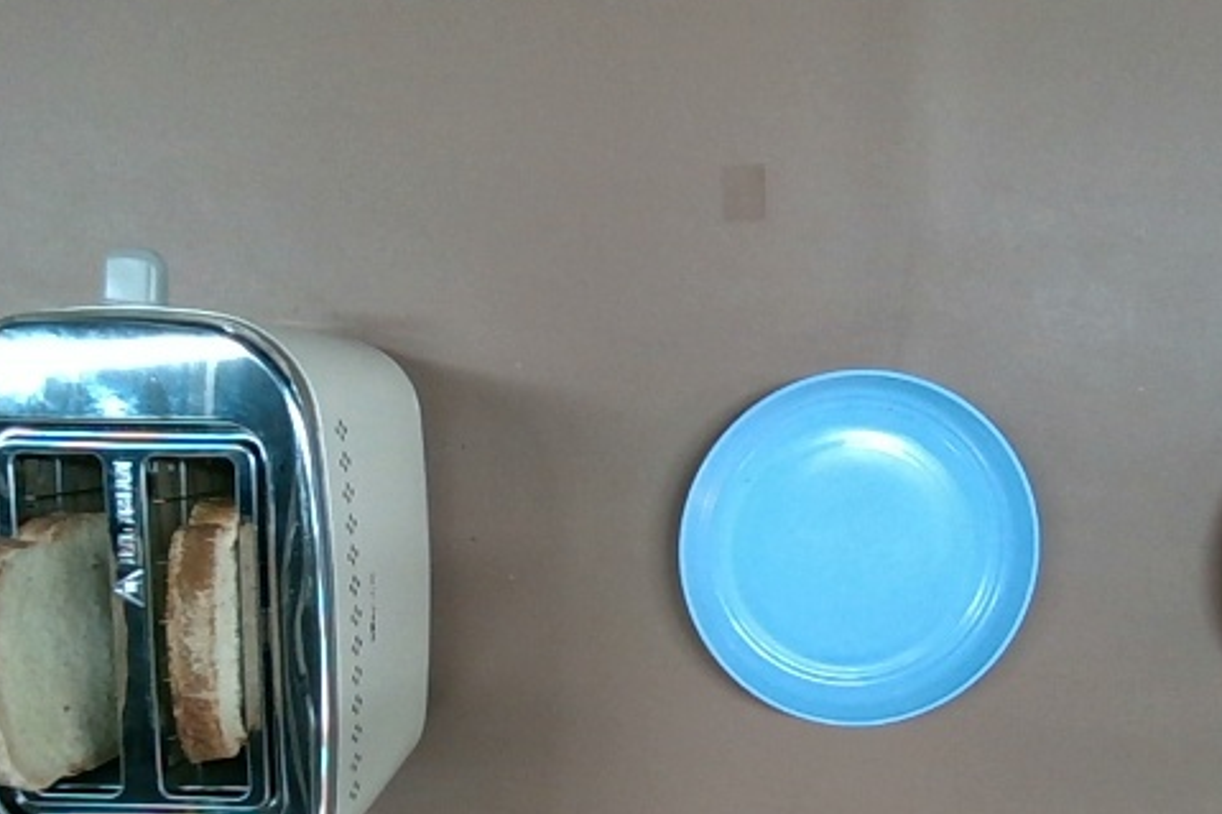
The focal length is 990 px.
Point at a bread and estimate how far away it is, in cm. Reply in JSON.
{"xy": [31, 629], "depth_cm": 37.1}
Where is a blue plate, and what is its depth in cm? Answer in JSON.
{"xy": [858, 521], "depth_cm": 55.7}
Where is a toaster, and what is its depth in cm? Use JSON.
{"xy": [128, 407], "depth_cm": 37.6}
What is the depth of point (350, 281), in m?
0.548
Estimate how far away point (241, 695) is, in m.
0.377
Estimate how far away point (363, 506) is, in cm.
43.4
